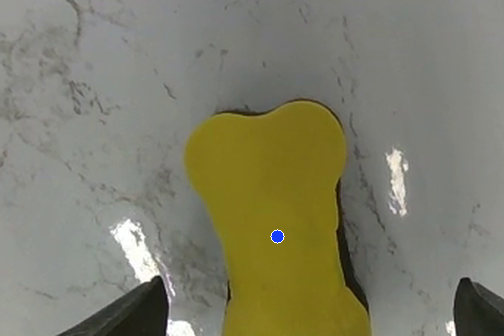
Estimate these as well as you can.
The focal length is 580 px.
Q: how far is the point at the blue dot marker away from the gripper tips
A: 0.018 metres.
